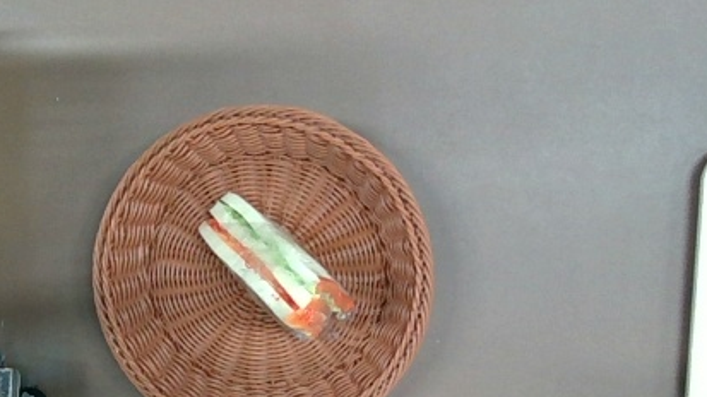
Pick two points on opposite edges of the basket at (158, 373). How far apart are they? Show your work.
True span ≈ 29.4 cm
Edges: (93, 274), (433, 274)
Span in the image = 433 - 93 = 340 px
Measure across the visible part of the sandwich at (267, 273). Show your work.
True span ≈ 5.1 cm
Edges: (251, 290), (297, 244)
Span in the image = √((297 - 251)² + (290 - 244)²) = 65 px
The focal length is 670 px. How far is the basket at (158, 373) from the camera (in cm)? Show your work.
Distance = focal length × true span / span in the image = 670 × 29.4 / 340 = 57.9 cm
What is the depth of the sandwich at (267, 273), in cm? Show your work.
Distance = focal length × true span / span in the image = 670 × 5.1 / 65 = 52.6 cm
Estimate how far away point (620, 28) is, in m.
0.581
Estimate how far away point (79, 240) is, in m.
0.631
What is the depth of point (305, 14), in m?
0.591
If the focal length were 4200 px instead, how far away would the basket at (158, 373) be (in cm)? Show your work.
Distance = focal length × true span / span in the image = 4200 × 29.4 / 340 = 363.2 cm
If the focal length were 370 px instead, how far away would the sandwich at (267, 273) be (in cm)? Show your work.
Distance = focal length × true span / span in the image = 370 × 5.1 / 65 = 29.0 cm
